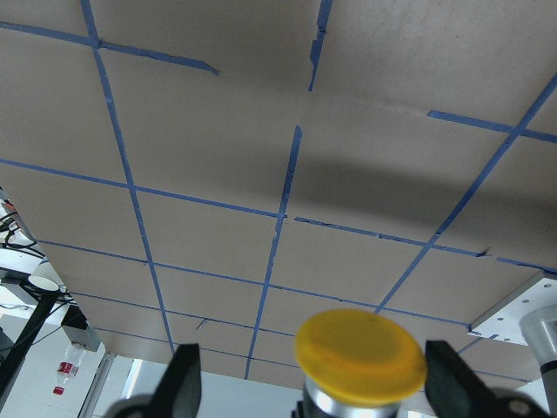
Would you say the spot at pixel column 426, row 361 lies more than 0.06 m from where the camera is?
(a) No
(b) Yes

(b)

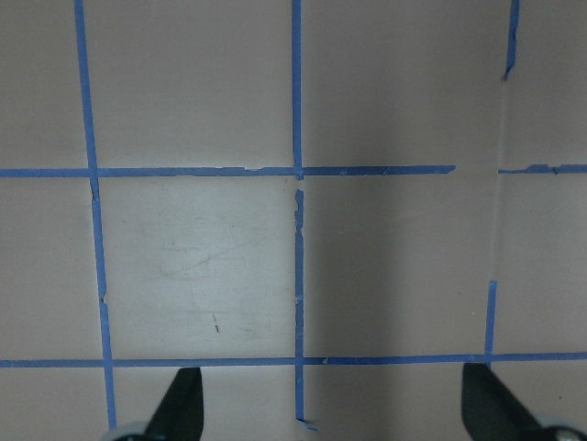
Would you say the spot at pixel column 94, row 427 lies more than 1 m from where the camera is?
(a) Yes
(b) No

(b)

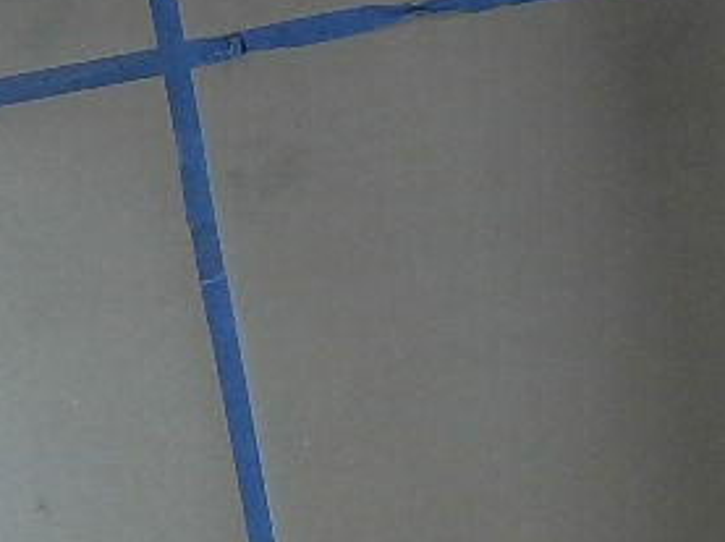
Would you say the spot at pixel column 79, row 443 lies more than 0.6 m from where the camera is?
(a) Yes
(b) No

(b)

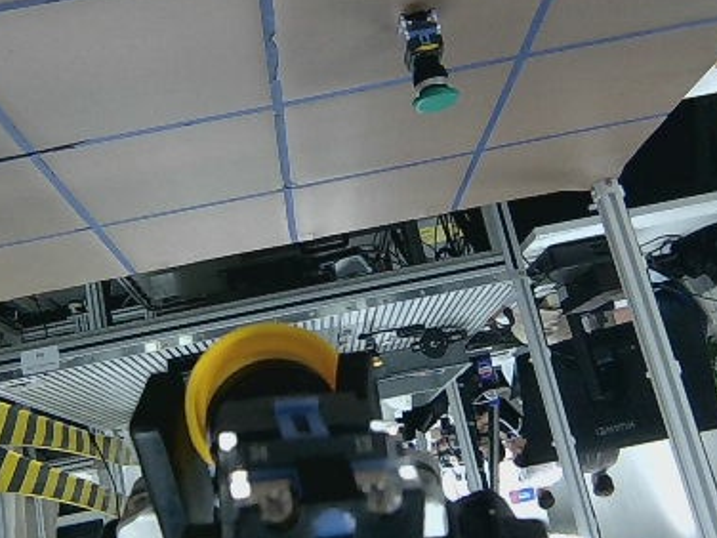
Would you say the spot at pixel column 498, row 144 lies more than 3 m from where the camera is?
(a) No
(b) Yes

(a)

